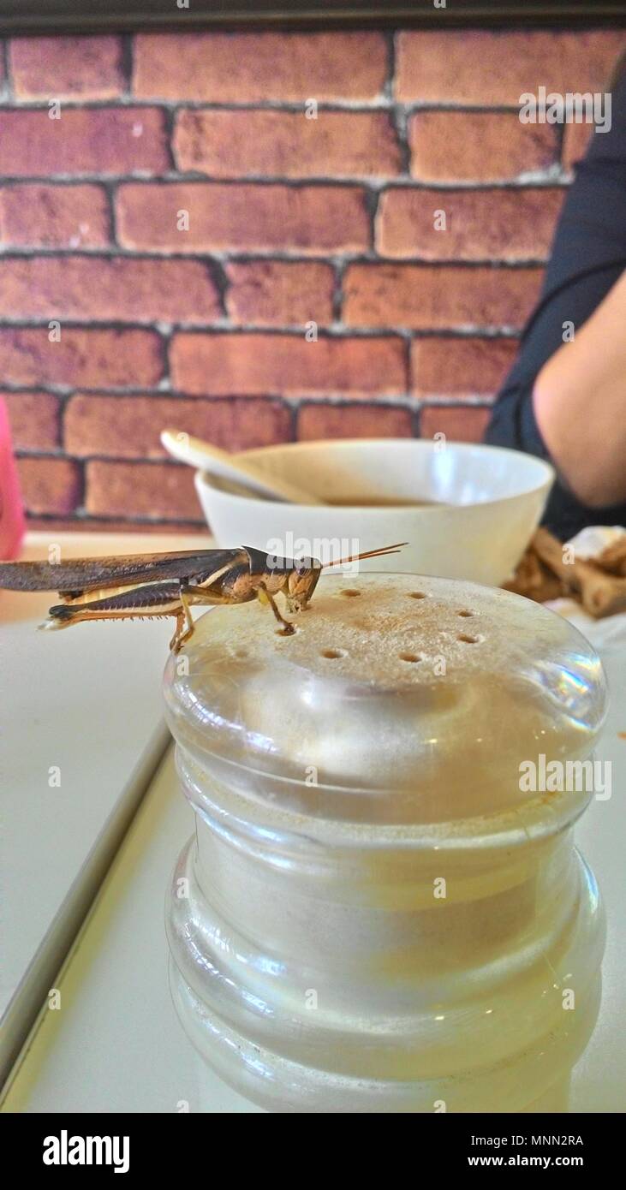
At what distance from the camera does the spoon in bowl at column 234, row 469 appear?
The spoon in bowl at column 234, row 469 sits about 424 mm away.
